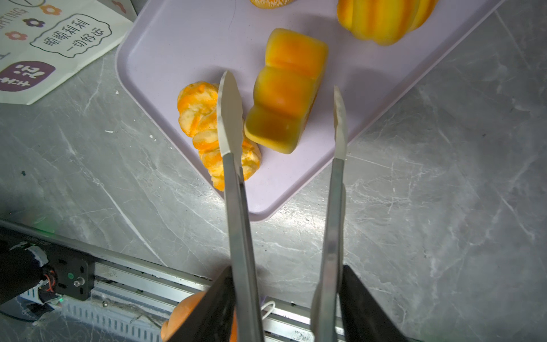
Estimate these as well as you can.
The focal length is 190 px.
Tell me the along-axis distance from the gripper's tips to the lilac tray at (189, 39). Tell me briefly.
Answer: Still 0.21 m.
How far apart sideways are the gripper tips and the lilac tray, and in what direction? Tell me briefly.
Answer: My estimate is 0.11 m to the left.
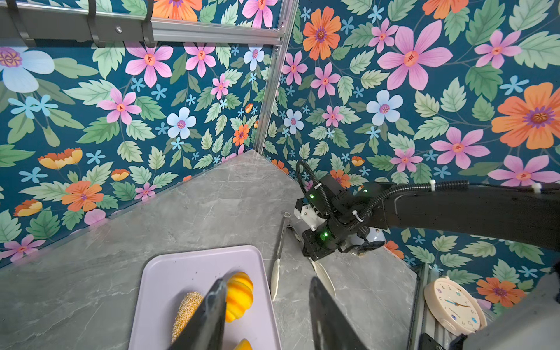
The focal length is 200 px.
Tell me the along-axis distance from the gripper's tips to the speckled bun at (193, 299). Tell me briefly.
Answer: Still 0.18 m.
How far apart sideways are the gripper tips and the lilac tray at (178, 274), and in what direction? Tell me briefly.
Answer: My estimate is 0.20 m to the left.
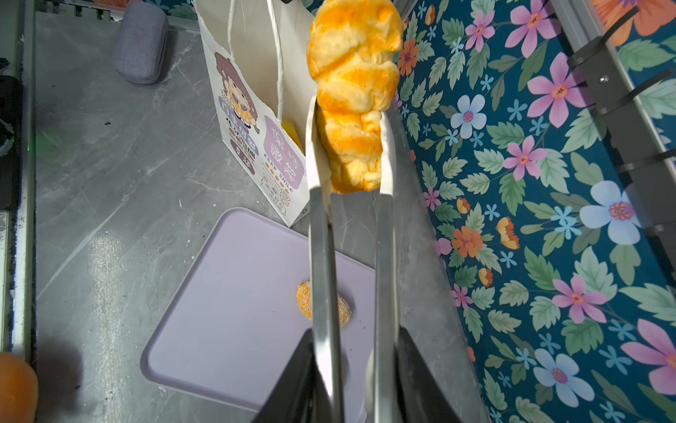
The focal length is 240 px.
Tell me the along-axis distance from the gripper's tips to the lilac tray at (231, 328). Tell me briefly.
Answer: Still 0.20 m.
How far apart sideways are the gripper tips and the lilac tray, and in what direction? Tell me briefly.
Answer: My estimate is 0.20 m to the left.
